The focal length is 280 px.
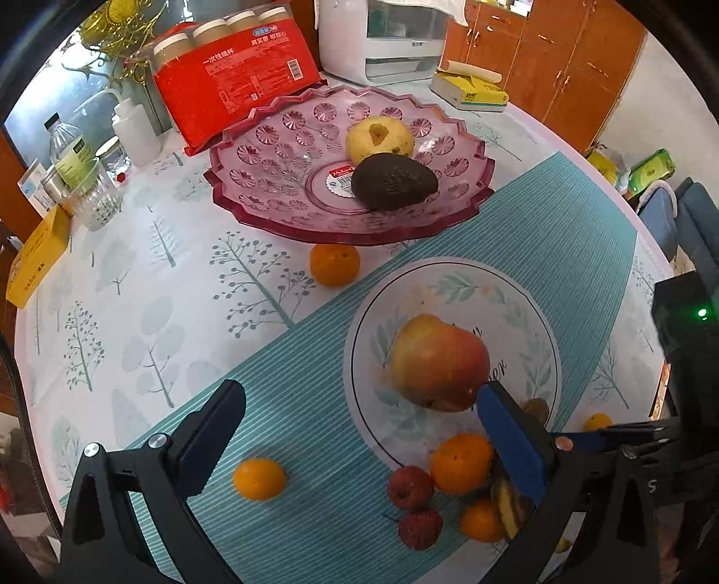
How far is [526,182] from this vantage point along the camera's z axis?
31.9 cm

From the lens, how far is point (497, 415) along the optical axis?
89 mm

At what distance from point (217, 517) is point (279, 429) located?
0.323 feet

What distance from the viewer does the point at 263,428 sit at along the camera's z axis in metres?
0.183

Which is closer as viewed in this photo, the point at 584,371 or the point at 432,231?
the point at 432,231

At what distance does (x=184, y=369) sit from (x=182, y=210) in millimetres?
195

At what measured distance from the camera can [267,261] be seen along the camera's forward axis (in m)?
0.243

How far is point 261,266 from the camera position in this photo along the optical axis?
24.0 centimetres

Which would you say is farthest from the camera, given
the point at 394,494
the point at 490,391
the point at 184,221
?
the point at 184,221

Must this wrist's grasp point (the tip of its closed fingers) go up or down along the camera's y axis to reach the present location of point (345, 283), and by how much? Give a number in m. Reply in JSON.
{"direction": "up", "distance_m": 0.052}

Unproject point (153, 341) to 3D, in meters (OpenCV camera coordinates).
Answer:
(-0.189, 0.034, 0.204)

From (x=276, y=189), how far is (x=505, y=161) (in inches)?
13.01

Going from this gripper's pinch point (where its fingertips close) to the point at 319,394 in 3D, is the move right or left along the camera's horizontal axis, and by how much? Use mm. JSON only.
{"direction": "left", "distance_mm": 28}

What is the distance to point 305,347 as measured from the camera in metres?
0.211

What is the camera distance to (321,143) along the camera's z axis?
0.301m

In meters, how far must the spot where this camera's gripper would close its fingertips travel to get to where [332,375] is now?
0.077

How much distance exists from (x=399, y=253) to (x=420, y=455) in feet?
0.576

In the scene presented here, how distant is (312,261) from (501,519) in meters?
0.235

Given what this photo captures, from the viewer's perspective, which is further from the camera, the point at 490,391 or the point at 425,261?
the point at 425,261

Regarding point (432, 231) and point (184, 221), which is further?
point (184, 221)

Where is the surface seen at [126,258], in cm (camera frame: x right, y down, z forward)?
(-27.7, -5.5, 24.1)

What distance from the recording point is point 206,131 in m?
0.294

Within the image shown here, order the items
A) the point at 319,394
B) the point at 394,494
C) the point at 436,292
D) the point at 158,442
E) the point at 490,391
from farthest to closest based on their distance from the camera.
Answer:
1. the point at 436,292
2. the point at 319,394
3. the point at 394,494
4. the point at 490,391
5. the point at 158,442

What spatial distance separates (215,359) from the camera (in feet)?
0.665

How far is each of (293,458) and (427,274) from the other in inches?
7.48

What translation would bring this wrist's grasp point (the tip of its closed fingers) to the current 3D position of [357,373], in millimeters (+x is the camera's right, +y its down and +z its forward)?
(0, 17, 74)

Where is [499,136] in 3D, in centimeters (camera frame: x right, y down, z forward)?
(24.4, -29.1, 36.8)
